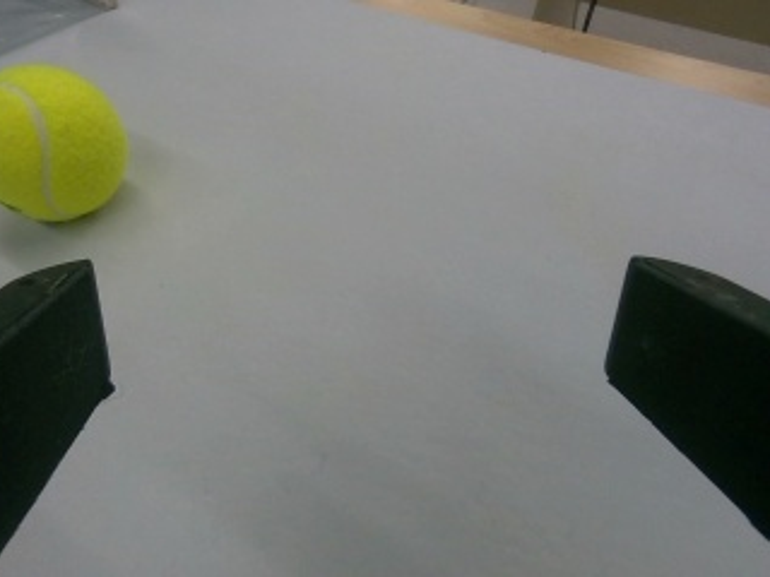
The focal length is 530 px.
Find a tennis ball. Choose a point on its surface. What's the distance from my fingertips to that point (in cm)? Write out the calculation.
Where the fingertips would meet: pixel (360, 318), depth ≈ 11.2 cm
Tennis ball: pixel (42, 133), depth ≈ 20.3 cm
Forward = object depth - fingertip depth = 20.3 - 11.2 = 9.1 cm
Right of the fingertips ≈ -11.7 cm
Down from the fingertips ≈ -6.7 cm
Distance = sqrt(forward^2 + right^2 + down^2) = sqrt(9.1^2 + (-11.7)^2 + (-6.7)^2) = 16.3 cm
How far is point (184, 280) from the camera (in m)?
0.225
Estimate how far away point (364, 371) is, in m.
0.196
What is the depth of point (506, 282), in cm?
22.4
